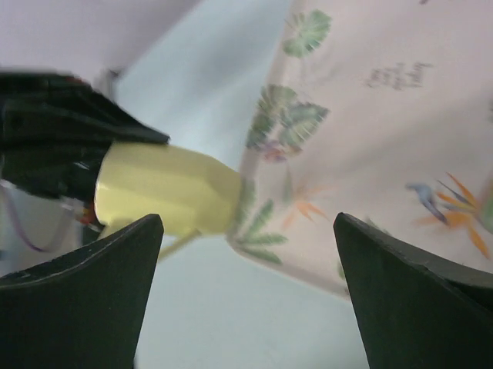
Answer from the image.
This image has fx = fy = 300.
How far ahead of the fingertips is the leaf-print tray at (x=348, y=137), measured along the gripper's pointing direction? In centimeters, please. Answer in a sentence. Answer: In the pointing direction, the distance still to close between the jaws and the leaf-print tray at (x=348, y=137) is 17 cm.
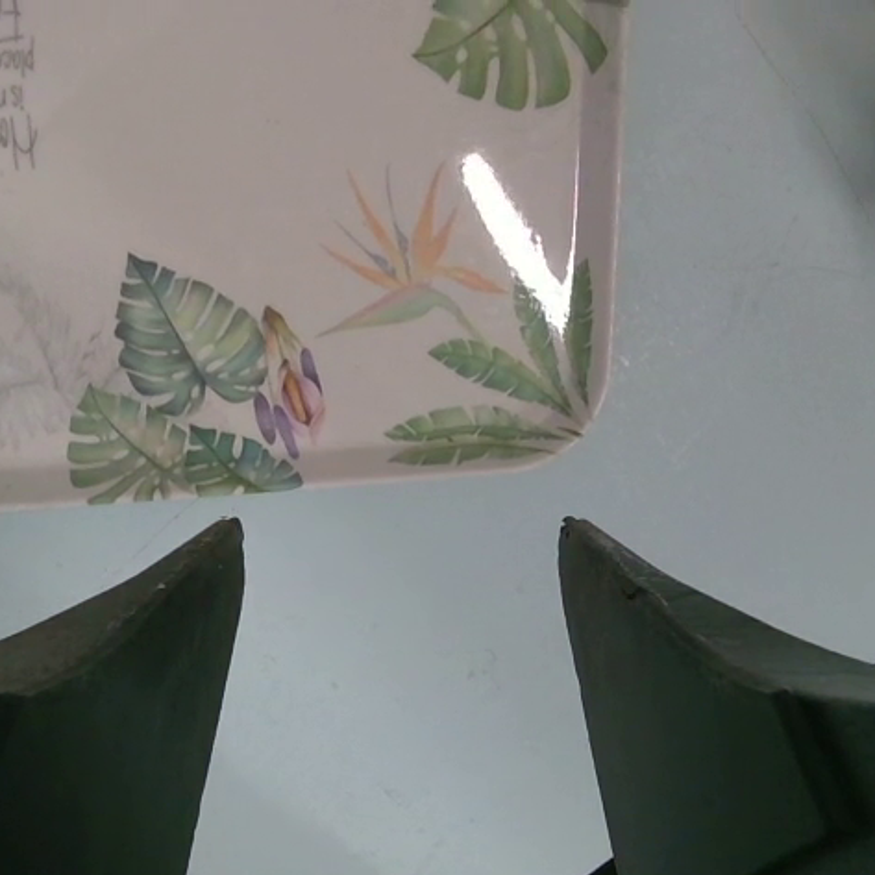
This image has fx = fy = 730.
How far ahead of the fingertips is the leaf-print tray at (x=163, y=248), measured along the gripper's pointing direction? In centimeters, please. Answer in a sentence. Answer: In the pointing direction, the distance still to close between the jaws and the leaf-print tray at (x=163, y=248) is 16 cm.
